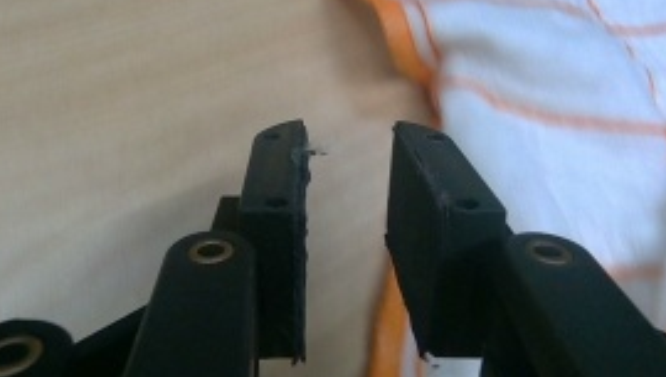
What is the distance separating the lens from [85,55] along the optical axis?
0.508ft

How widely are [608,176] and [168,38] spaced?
13.9 centimetres

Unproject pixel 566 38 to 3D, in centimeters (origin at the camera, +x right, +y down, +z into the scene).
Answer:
(8.0, -5.2, 18.6)

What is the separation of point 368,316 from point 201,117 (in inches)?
2.83

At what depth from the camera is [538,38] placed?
0.604ft

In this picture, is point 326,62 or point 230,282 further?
point 326,62

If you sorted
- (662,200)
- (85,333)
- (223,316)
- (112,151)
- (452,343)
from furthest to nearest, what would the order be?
(662,200) > (112,151) > (85,333) > (452,343) > (223,316)

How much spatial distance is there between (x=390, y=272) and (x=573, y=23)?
117mm

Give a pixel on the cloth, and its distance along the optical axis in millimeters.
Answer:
(615, 40), 188 millimeters

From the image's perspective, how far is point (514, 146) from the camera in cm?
16.2

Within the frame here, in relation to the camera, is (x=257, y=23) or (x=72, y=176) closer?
(x=72, y=176)

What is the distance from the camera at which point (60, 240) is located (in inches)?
5.10

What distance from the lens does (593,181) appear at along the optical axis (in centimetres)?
16.1

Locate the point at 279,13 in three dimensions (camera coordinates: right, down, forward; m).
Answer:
(-0.018, -0.058, 0.174)

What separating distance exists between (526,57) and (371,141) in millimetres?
65

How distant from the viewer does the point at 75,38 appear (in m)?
0.16

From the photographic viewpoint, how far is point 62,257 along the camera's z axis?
128mm

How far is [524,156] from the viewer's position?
0.16 m
